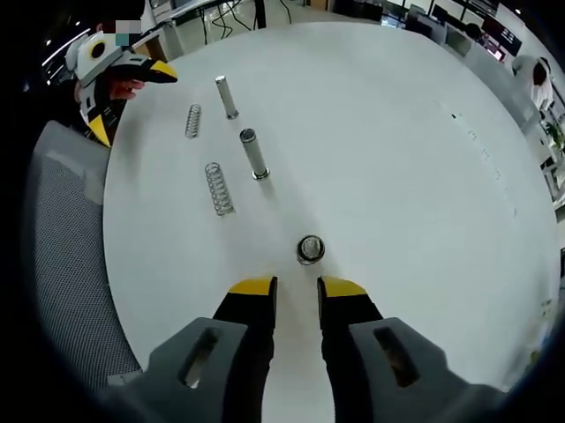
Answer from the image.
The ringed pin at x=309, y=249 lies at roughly 147 millimetres from the camera.
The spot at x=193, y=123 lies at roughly 214 millimetres from the camera.
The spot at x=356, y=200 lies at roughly 165 millimetres from the camera.
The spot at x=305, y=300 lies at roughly 132 millimetres from the camera.
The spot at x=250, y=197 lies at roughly 169 millimetres from the camera.
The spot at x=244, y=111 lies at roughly 218 millimetres from the camera.
